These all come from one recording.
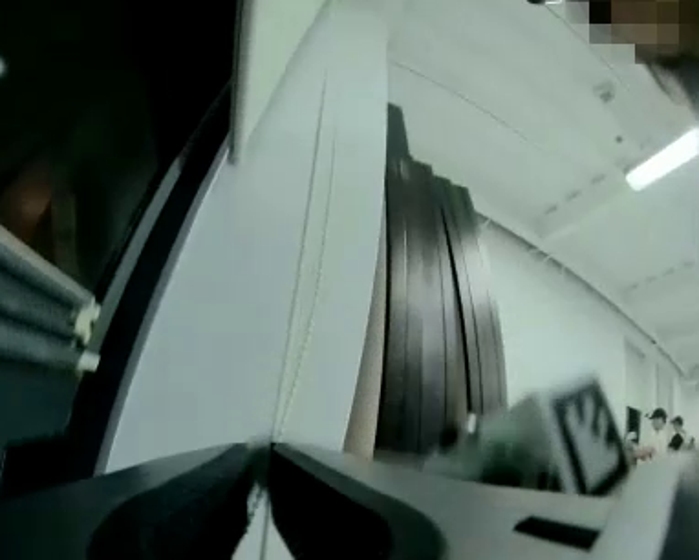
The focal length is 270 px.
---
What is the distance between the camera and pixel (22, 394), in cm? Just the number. 9.6
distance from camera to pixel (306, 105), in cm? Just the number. 46.1
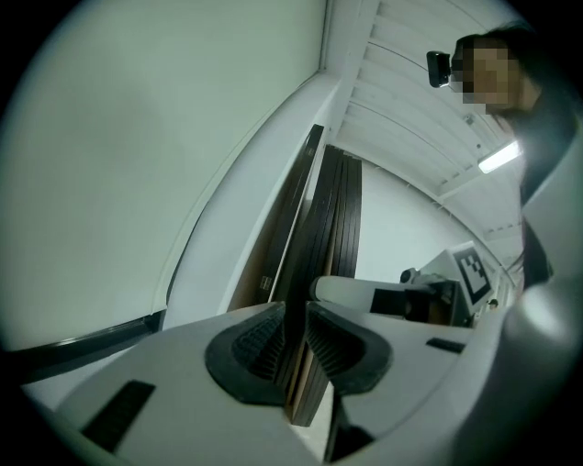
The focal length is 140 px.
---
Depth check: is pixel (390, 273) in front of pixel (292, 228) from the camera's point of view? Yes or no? No.
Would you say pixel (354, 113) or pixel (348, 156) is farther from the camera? pixel (354, 113)
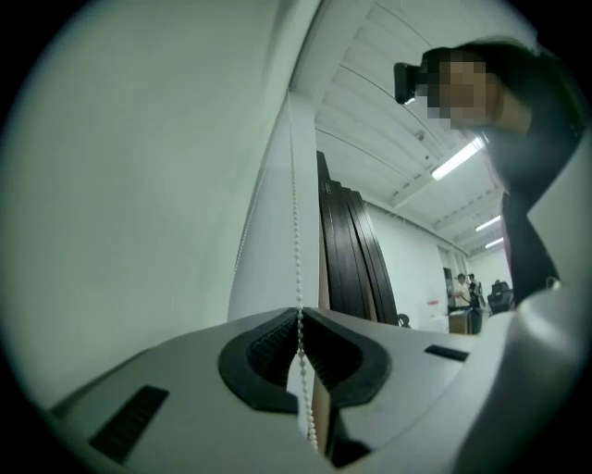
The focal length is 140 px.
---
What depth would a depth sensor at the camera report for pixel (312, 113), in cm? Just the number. 67.1
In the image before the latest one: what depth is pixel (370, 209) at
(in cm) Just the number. 165.7
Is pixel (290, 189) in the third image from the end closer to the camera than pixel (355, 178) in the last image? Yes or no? Yes.
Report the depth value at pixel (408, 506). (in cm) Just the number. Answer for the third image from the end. 5.4
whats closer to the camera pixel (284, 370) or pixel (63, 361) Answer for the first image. pixel (63, 361)
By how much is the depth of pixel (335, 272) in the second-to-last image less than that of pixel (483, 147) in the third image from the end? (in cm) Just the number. 126.7
